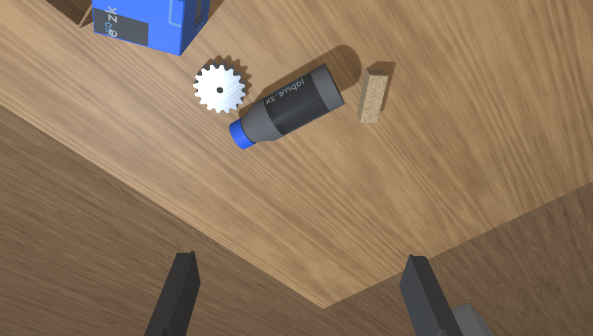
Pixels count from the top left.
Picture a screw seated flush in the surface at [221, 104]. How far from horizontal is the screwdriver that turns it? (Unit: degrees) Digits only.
90

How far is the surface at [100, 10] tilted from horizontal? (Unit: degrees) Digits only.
0

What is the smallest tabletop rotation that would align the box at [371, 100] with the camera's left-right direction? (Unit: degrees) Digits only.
86

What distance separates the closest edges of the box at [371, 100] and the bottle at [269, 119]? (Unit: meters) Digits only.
0.022

